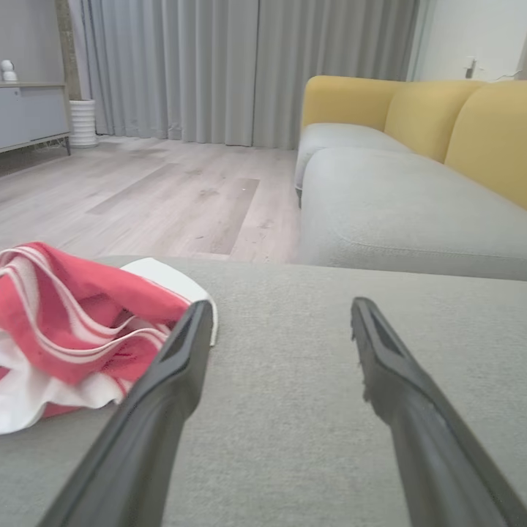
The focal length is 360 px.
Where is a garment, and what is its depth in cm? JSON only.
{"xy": [56, 350], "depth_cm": 22.1}
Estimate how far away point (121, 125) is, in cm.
368.8
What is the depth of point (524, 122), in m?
1.047
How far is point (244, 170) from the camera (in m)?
2.672
